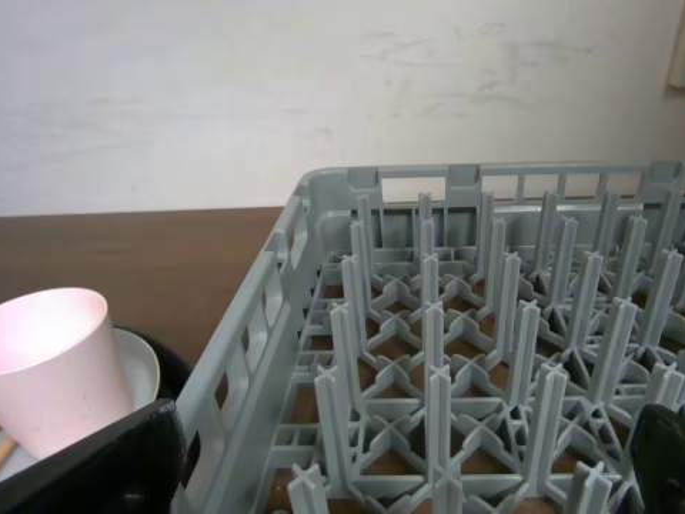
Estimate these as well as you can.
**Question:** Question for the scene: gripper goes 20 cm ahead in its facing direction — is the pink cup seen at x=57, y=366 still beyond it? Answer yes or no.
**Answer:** No.

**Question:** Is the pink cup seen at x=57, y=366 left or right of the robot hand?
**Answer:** Left.

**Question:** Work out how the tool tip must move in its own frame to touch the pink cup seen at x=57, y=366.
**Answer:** 18.0 cm left, 8.0 cm down, 12.1 cm forward.

